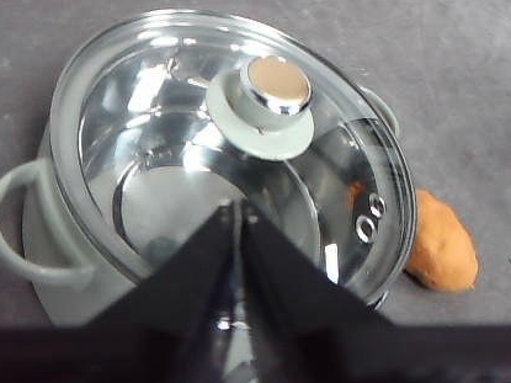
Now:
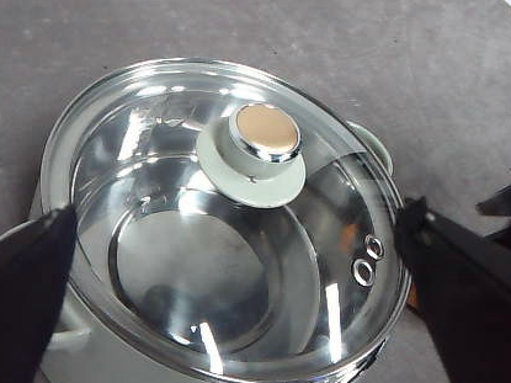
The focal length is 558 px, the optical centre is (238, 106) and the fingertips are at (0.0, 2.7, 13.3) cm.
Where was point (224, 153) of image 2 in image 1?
[234, 103]
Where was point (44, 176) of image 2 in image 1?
[54, 117]
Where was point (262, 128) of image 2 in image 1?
[273, 80]
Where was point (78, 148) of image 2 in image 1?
[87, 91]
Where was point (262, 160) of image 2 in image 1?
[272, 112]
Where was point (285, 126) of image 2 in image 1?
[296, 79]
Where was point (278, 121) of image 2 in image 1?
[290, 74]
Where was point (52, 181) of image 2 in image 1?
[60, 123]
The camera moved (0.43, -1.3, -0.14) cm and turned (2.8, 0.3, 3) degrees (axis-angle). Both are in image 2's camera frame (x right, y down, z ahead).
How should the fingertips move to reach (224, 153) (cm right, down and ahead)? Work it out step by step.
Same point in image 1: (234, 103)
Lens distortion: small
With the camera's turn undone = (234, 103) rotated by (-2.8, -0.3, -3) degrees = (232, 131)
Parallax in y = 131 - 153 = -22 px
Pixels from centre = 131 - 106 = 25 px
Depth = (focal length · move down - pixels from centre · move ahead) / parallax = (558 · (-1.3) - 25 · (-0.14)) / (-22) = (-725.4 - (-3.5)) / (-22) = -721.9 / (-22) = 32.8 cm
Right of the camera = (x - centre x) · depth / focal length = (224 - 238) · 32.8 / 558 = -0.8 cm
Down from the camera = (y - centre y) · depth / focal length = (153 - 106) · 32.8 / 558 = 2.8 cm
Offset = (right, down, depth) - fingertips = (-0.8, 2.8, 32.8) - (0.0, 2.7, 13.3) = (-0.8, 0.1, 19.5) cm
Between the fingers? no
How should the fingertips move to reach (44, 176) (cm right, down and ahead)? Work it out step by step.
Same point in image 1: (54, 117)
Lens distortion: small
With the camera's turn undone = (54, 117) rotated by (-2.8, -0.3, -3) degrees = (52, 154)
Parallax in y = 154 - 176 = -22 px
Pixels from centre = 154 - 106 = 48 px
Depth = (focal length · move down - pixels from centre · move ahead) / parallax = (558 · (-1.3) - 48 · (-0.14)) / (-22) = (-725.4 - (-6.72)) / (-22) = -718.68 / (-22) = 32.7 cm
Right of the camera = (x - centre x) · depth / focal length = (44 - 238) · 32.7 / 558 = -11.4 cm
Down from the camera = (y - centre y) · depth / focal length = (176 - 106) · 32.7 / 558 = 4.1 cm
Offset = (right, down, depth) - fingertips = (-11.4, 4.1, 32.7) - (0.0, 2.7, 13.3) = (-11.4, 1.4, 19.4) cm
Between the fingers? no
